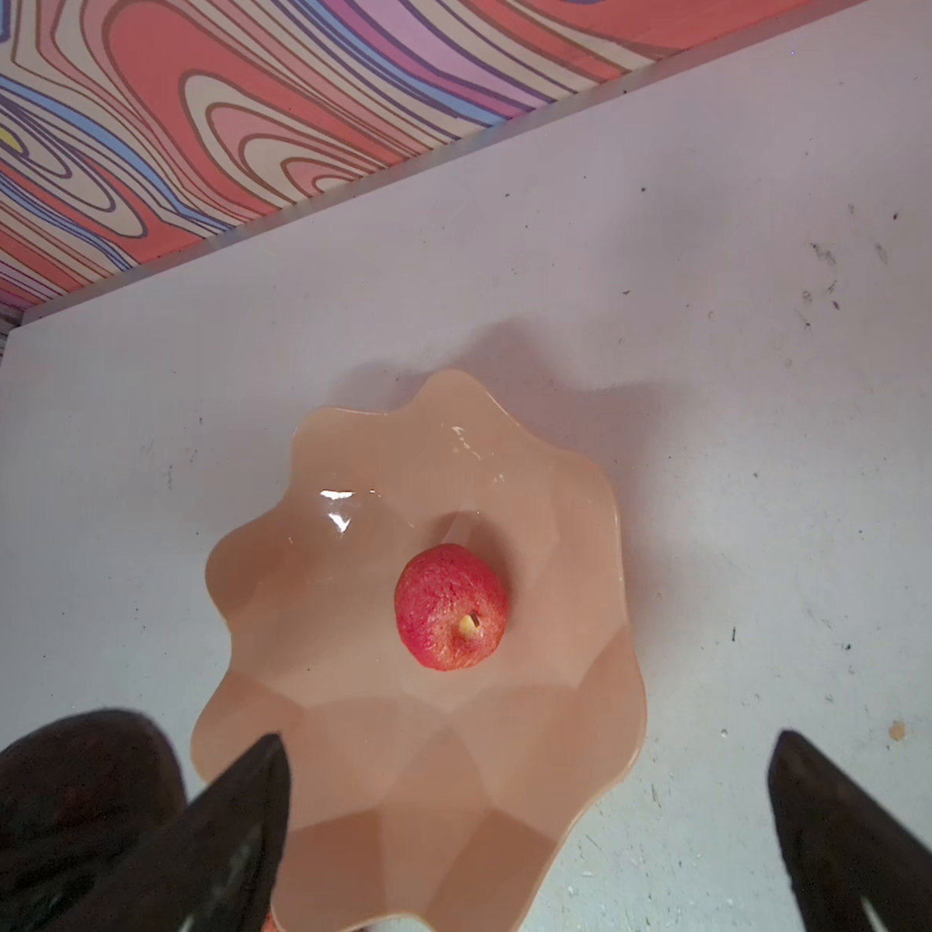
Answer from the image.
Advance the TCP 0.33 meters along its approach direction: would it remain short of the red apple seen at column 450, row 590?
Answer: No.
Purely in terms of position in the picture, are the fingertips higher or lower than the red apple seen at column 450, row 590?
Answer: Lower.
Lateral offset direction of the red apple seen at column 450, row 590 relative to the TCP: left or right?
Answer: left
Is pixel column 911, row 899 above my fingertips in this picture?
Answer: No.
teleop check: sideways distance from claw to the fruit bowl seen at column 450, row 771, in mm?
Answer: 38 left
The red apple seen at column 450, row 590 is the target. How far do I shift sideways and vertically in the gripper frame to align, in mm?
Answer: 36 left / 90 down
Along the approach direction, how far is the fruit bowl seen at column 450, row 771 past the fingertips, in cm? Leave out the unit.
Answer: 11.8
